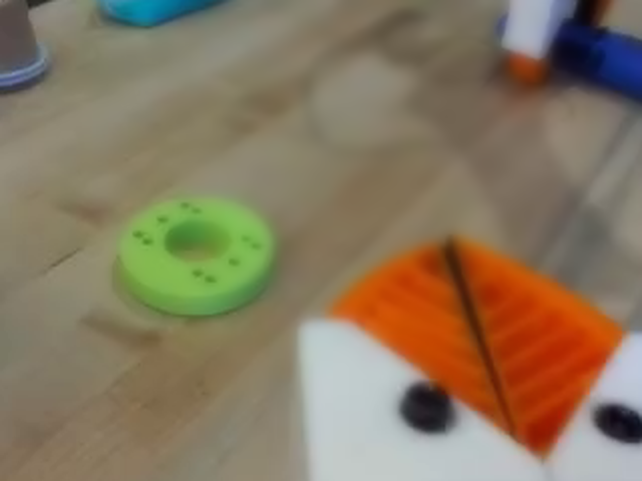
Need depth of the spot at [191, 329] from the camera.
15.2 inches
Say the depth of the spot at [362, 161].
20.8 inches
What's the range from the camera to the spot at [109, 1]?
26.1 inches
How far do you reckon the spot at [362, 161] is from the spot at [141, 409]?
10.1 inches
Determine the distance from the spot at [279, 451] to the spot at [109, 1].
19.4 inches
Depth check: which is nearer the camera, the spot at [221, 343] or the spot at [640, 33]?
the spot at [221, 343]
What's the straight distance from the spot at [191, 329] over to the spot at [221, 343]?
0.8 inches
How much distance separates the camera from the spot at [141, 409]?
13.5 inches
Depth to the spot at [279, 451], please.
13.1 inches
